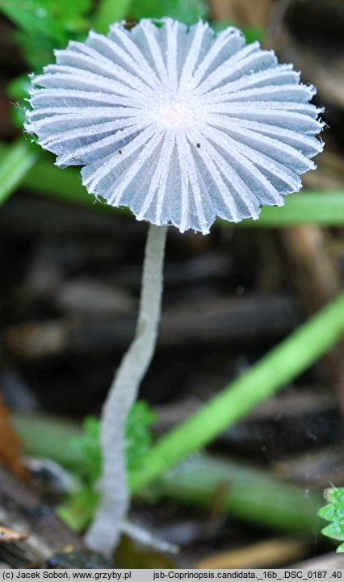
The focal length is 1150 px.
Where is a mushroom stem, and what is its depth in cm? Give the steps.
Pixel: (126, 399)
Edges: (99, 551), (160, 227)
Size in pixels = sqrt((160 - 99)^2 + (551 - 227)^2) = 330 px
Physical size: about 2.8 cm
Depth = focal length * physical size / size in pixels = 1150 * 2.8 / 330 = 9.8 cm
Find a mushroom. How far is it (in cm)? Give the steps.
Pixel: (170, 163)
Edges: (98, 550), (199, 22)
Size in pixels = sqrt((199 - 98)^2 + (550 - 22)^2) = 538 px
Physical size: about 3.9 cm
Depth = focal length * physical size / size in pixels = 1150 * 3.9 / 538 = 8.3 cm
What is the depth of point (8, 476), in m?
0.110
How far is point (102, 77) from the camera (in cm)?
8.6
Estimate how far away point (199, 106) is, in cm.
8.4
